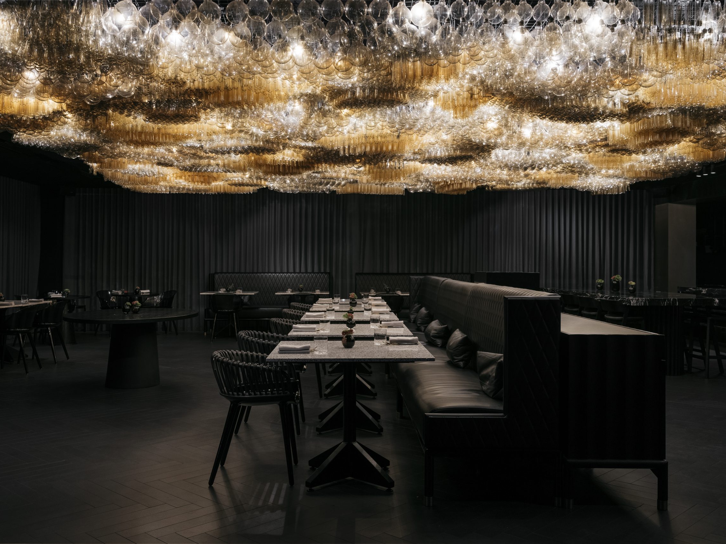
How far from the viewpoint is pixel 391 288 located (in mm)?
14238

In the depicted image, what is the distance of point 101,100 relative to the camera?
181 inches

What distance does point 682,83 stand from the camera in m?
4.76

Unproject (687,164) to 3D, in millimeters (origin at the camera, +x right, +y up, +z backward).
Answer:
(4477, 1490, -8288)

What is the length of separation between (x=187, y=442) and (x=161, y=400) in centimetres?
166

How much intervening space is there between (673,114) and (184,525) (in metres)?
5.32

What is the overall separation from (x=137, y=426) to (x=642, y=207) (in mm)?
13110

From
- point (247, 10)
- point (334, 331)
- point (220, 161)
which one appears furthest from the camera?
point (220, 161)

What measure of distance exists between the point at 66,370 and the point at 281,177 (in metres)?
4.30

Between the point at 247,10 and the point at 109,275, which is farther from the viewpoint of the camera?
the point at 109,275

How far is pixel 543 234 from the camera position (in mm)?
14562

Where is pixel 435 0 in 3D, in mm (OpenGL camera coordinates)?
(672, 2539, -5542)

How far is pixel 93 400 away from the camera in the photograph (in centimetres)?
634

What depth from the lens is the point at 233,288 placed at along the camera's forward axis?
41.9ft

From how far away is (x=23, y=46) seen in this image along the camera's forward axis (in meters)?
3.49

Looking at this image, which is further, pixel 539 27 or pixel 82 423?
pixel 82 423

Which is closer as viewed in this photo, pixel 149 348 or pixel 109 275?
pixel 149 348

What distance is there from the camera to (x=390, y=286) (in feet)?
46.7

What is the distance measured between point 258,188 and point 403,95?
951cm

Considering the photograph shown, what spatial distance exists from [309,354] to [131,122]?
350cm

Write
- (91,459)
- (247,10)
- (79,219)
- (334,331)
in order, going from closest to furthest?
(247,10) → (91,459) → (334,331) → (79,219)

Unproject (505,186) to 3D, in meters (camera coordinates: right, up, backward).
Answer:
(2.68, 1.62, -11.20)

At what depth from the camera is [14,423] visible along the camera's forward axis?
539 centimetres
